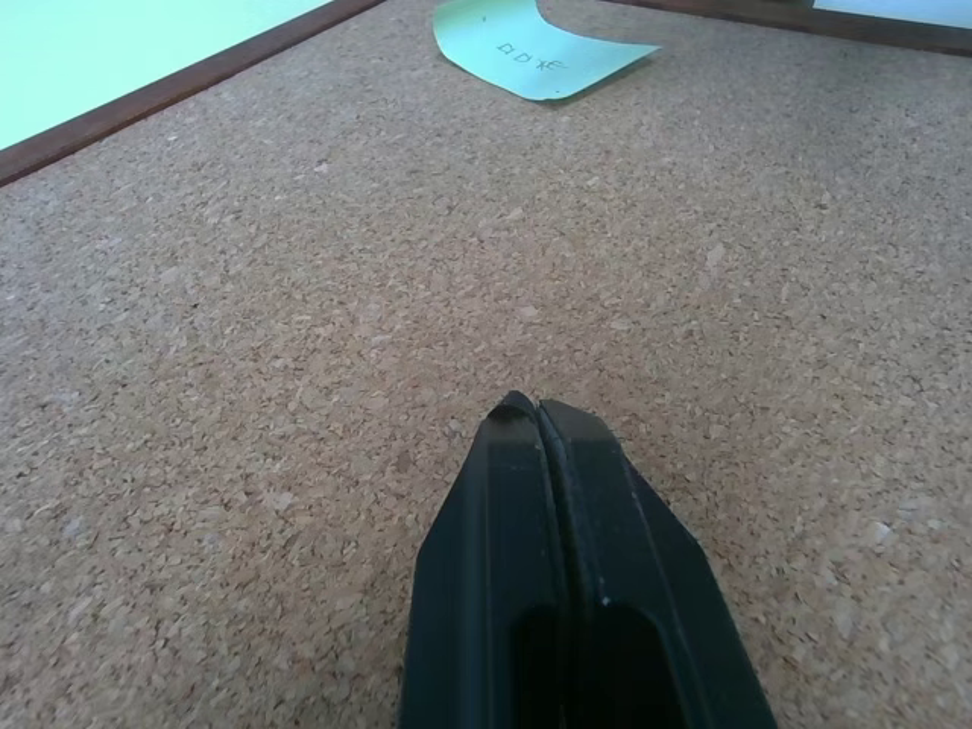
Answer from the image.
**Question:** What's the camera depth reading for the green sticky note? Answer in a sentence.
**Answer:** The distance from the camera to the green sticky note is 221 mm.

